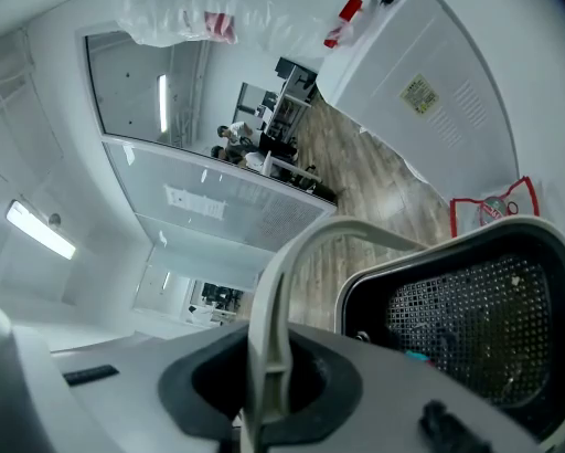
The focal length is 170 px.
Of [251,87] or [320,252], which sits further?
[251,87]

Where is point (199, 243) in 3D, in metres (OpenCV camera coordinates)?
(-1.401, 0.277, 2.587)

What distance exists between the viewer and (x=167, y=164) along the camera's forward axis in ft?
4.187

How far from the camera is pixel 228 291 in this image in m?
4.617

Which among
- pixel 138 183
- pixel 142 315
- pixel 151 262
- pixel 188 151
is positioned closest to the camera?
pixel 188 151

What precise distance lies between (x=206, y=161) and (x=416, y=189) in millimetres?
1535

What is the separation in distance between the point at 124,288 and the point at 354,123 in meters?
4.571

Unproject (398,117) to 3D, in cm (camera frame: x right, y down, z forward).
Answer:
(23.0, -21.5, 26.6)

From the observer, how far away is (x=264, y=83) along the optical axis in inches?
131.92

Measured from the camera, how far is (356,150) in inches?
62.30

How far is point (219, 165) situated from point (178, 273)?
2.656 m

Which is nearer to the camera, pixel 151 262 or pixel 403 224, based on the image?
pixel 403 224

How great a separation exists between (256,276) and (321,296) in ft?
7.844

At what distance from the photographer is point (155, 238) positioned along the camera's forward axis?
258.1 centimetres

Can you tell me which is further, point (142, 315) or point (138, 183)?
point (142, 315)

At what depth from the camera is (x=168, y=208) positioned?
181.5cm

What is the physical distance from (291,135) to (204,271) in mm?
4215

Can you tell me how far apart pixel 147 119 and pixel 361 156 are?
3.917 meters

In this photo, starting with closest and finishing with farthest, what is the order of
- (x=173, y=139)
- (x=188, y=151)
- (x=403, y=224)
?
1. (x=403, y=224)
2. (x=188, y=151)
3. (x=173, y=139)

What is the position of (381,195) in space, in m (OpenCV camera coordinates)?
(0.735, -0.240, 1.160)

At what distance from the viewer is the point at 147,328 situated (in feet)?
7.193

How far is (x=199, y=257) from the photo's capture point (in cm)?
316.2

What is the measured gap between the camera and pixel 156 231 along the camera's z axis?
2.348 metres
